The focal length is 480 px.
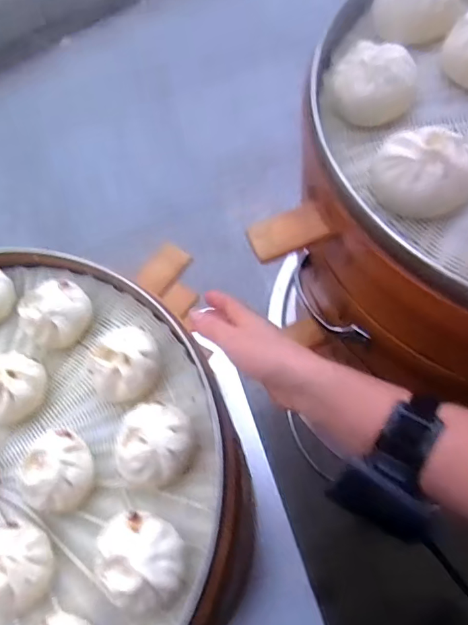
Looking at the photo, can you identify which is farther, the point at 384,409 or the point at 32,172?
the point at 32,172

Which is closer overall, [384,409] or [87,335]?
[384,409]

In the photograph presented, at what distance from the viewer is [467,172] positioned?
0.373 metres

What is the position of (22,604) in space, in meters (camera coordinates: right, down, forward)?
(-0.170, 0.234, 0.364)

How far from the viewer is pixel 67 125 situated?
80.14 inches

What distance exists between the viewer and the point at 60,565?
15.62 inches

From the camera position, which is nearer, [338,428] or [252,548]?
[338,428]

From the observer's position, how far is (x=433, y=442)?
0.318 meters

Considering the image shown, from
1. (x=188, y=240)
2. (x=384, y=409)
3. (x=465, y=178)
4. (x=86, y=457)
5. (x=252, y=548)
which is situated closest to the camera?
(x=384, y=409)

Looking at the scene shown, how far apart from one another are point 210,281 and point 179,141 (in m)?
0.553

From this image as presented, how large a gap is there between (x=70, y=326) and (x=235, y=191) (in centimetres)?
132.3

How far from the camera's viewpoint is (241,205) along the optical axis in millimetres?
1701

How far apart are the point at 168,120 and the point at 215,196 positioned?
40.1 centimetres

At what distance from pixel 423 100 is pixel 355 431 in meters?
0.315

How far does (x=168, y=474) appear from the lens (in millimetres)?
400

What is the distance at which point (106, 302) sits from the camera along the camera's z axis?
0.524 metres

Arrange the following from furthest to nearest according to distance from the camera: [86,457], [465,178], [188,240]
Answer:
1. [188,240]
2. [86,457]
3. [465,178]

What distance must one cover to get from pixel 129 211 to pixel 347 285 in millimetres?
1563

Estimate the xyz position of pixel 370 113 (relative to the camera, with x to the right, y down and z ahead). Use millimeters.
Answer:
(118, -171, 427)

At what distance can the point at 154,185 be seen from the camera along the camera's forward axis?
1.861 metres

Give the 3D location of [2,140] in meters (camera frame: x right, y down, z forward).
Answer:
(-0.976, -0.719, 2.063)

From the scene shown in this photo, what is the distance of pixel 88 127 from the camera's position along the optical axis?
1990 millimetres

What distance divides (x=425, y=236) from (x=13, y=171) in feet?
6.402
